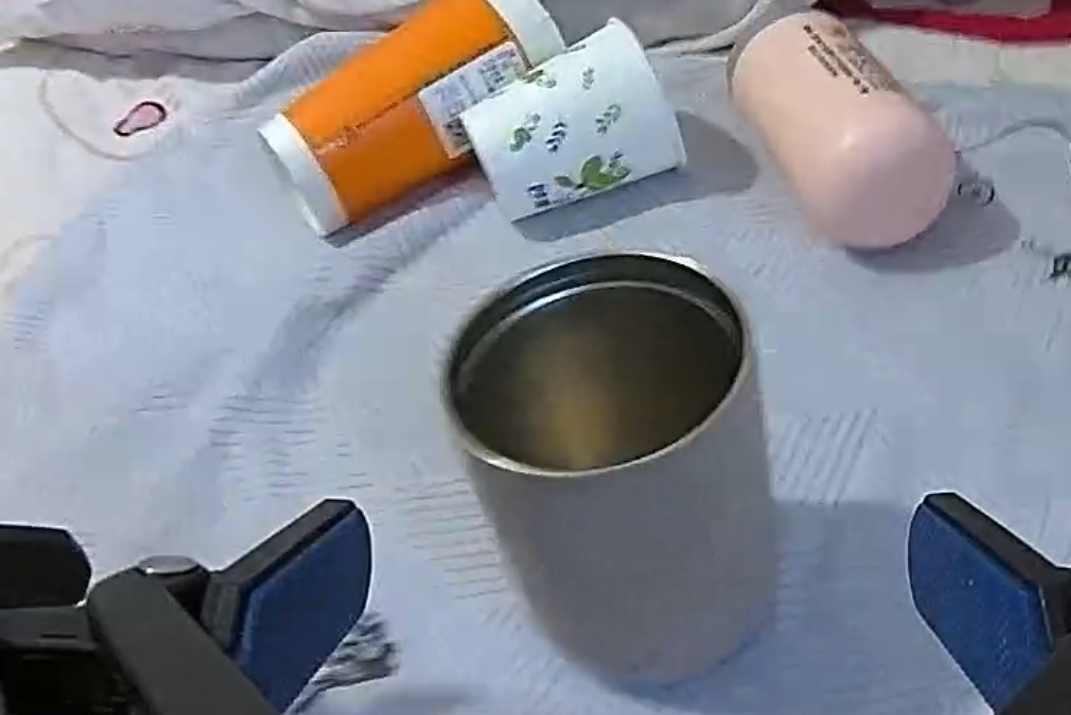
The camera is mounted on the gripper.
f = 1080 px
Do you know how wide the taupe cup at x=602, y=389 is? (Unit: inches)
2.6 inches
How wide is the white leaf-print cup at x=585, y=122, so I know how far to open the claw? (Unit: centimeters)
7.9 centimeters
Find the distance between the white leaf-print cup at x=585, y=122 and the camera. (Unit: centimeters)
43.0 centimeters
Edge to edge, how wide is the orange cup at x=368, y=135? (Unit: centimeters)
6.7 centimeters
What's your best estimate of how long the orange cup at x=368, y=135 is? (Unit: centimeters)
13.6 centimeters
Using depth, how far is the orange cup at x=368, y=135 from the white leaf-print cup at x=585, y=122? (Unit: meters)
0.097 meters
